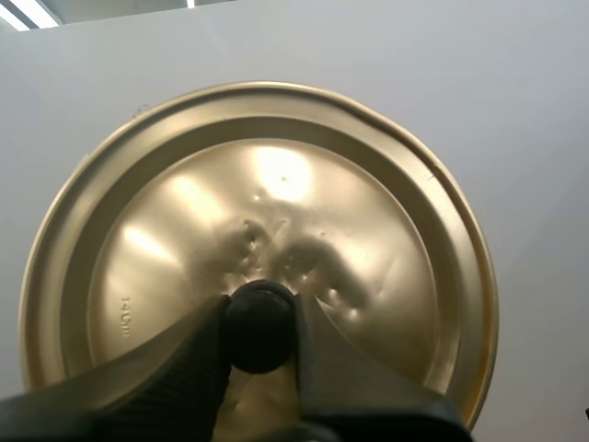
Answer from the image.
The actual distance between point [303, 40] and point [573, 373] is close to 64 cm.
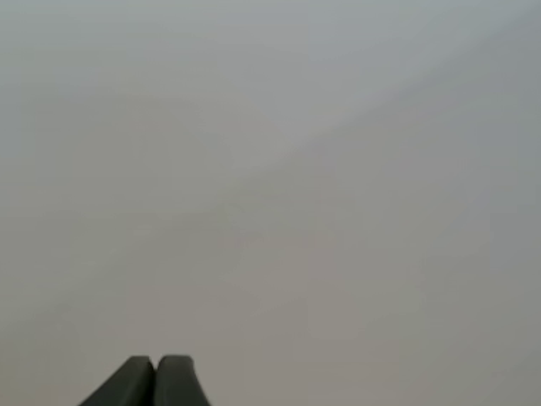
The actual distance between point [47, 51] and point [293, 22] is close to 13 cm.
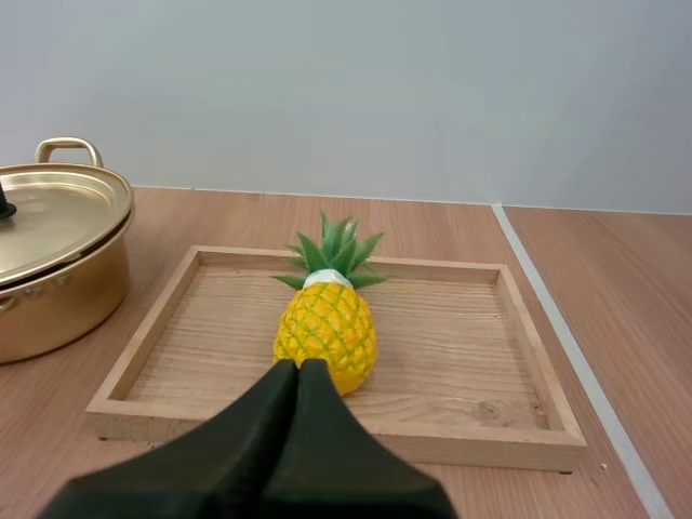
The actual distance between point [262, 169] and point [542, 119] is close to 30 cm.
